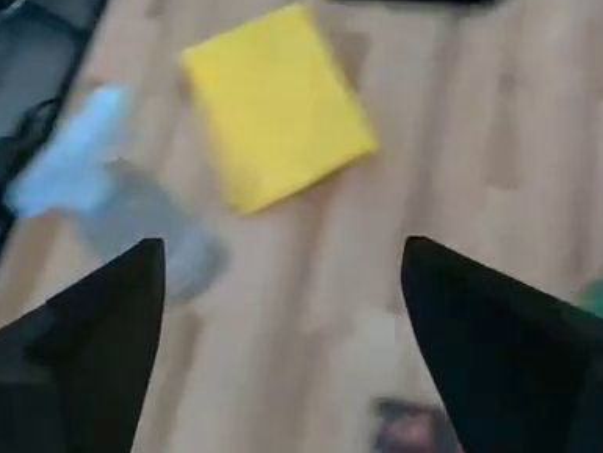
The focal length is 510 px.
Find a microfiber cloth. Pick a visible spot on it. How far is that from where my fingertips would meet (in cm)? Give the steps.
Where the fingertips would meet: pixel (289, 263), depth ≈ 10.9 cm
Microfiber cloth: pixel (287, 127), depth ≈ 50.9 cm
Ahead = object depth - fingertip depth = 50.9 - 10.9 = 40.0 cm
Right of the fingertips ≈ 3.7 cm
Down from the fingertips ≈ -6.7 cm
Total distance = √(ahead² + right² + down²) = √(40.0² + 3.7² + (-6.7)²) = 40.7 cm
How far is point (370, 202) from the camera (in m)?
0.484
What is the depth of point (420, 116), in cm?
50.3
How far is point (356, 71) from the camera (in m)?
0.532
